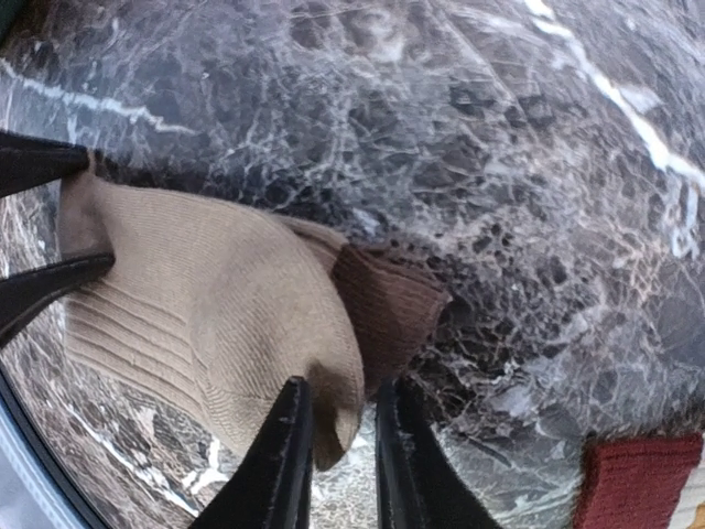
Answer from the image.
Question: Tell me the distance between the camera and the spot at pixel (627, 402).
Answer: About 3.4 in.

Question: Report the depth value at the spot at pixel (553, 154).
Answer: It's roughly 3.5 in from the lens.

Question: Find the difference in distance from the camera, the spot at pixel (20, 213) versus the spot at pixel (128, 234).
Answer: Around 1.9 in, I think.

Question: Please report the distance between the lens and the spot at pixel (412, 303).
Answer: That's 3.8 in.

